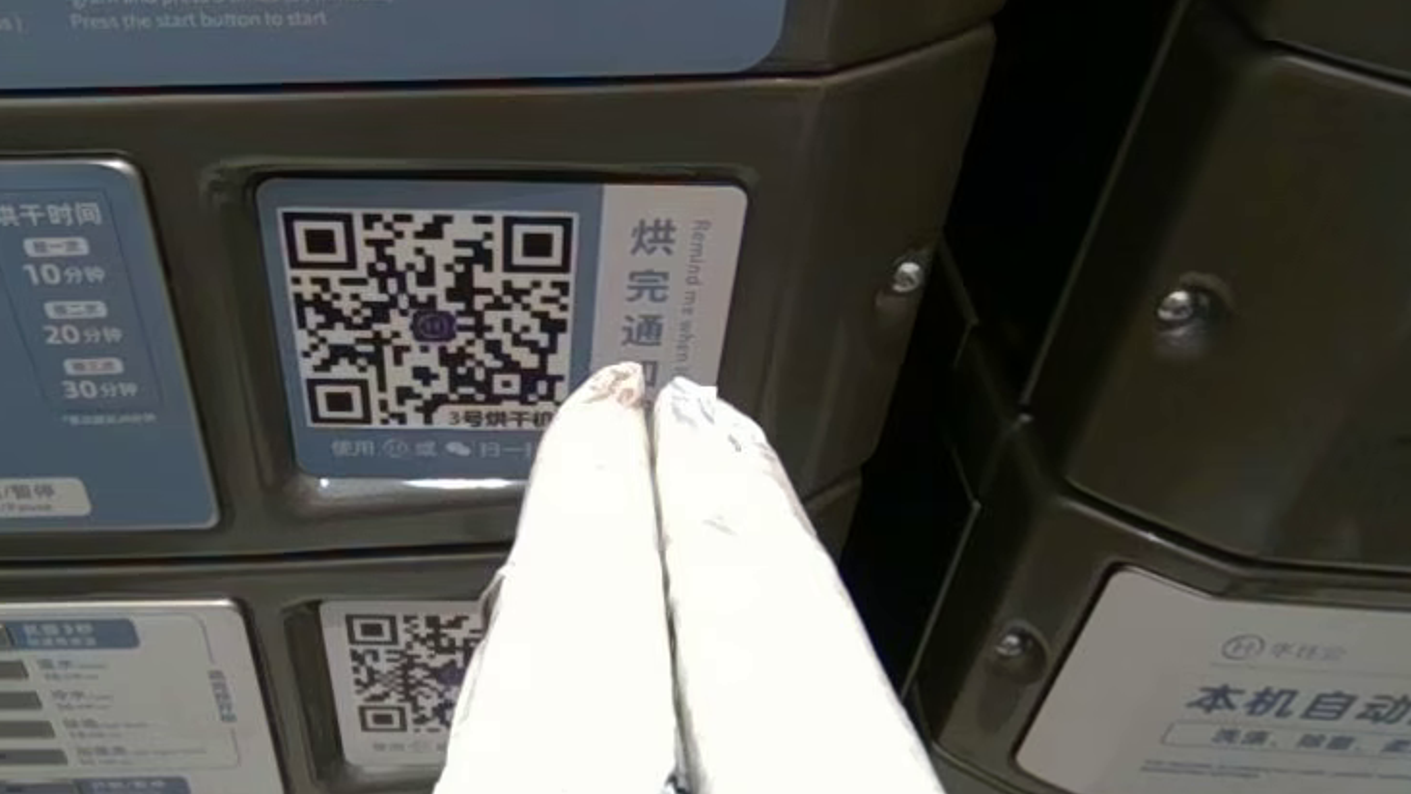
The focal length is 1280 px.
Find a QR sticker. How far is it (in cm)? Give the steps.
Location: (431, 288)
Edges: (292, 317), (572, 317)
Apparent size = 572 - 292 = 280 px
Actual size: about 6.0 cm
Depth = focal length * actual size / apparent size = 1280 * 6.0 / 280 = 27.4 cm
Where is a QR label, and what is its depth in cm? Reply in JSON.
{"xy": [398, 640], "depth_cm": 35.9}
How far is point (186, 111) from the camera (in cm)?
23.2
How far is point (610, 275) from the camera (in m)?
0.267
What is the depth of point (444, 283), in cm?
26.7
